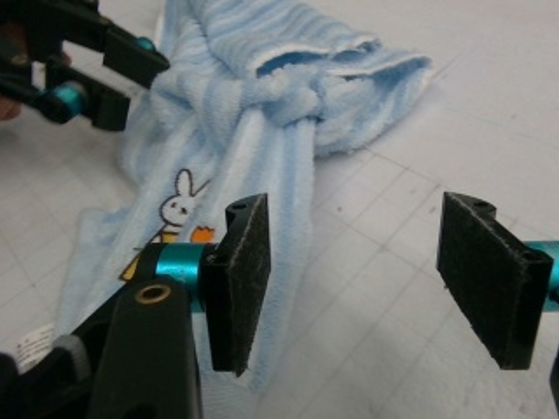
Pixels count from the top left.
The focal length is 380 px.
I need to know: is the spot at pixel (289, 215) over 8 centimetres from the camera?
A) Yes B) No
A)
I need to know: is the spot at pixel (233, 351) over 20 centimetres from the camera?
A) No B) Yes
A)
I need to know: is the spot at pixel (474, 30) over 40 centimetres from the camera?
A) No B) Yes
A)
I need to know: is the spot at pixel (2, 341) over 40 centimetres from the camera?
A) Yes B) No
B)
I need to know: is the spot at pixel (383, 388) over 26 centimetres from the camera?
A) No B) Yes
A)
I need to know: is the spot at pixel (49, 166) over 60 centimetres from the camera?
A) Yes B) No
B)
